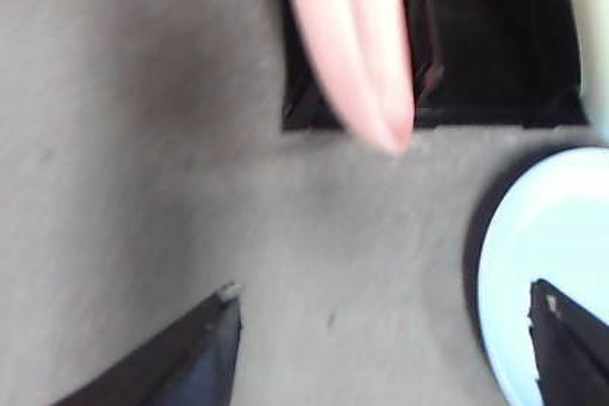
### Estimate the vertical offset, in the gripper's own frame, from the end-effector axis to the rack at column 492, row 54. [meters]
Shift 0.032 meters down.

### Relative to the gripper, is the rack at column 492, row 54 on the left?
nope

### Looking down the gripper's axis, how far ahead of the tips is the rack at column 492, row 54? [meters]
Estimated 0.350 meters.

